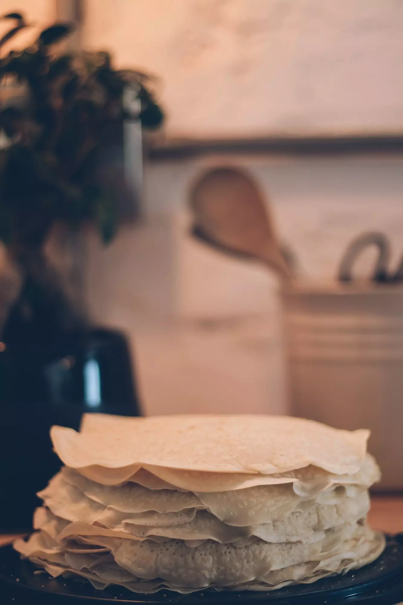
The top crepe at pixel <210, 445> — how long is it?
A: 188 mm
B: 109 mm
-> A
How wide do my fingers need to spread to hold the wooden spoon at pixel <236, 217>?
A: 8 mm
B: 63 mm
C: 32 mm
D: 16 mm
-> B
Distance of the wooden spoon at pixel <236, 217> from the lens?
A: 487 mm
B: 824 mm
-> B
Depth of the top crepe at pixel <210, 445> from the viewer?
A: 311 mm
B: 178 mm
C: 545 mm
-> C
